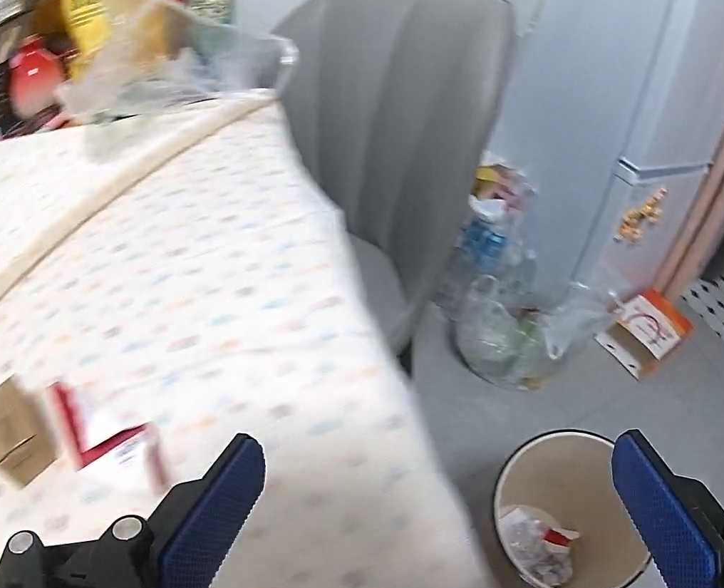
Estimate the real-world distance between the point at (78,247) and the red-and-white opened carton at (107,439). I need it in cm. Just the number.
=> 18.4
Estimate the real-world distance between the point at (359,240) and the point at (483,115). I need it in cm. Just the number.
=> 35.1
Estimate the real-world distance between the point at (643,111) and the point at (191,535). I need it in cm. Just the number.
=> 98.9
Estimate the real-world distance between the point at (488,427) and the point at (427,341). I need it in cm. Just the number.
=> 30.1
How far away does the red-and-white opened carton at (107,439) sit from the point where this was shot? I need it in cm. Just the number.
=> 18.8
